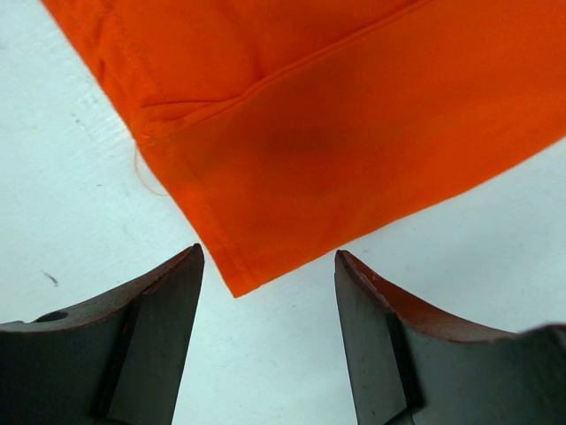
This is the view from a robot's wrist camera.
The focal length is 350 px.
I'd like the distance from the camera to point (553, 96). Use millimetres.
About 196 mm
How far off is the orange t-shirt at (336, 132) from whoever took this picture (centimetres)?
About 19.3 cm
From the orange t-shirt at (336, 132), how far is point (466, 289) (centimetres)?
About 15.8 cm
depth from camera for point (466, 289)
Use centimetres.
About 25.3 cm
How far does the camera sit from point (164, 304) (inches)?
About 4.0 in
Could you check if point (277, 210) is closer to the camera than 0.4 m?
Yep
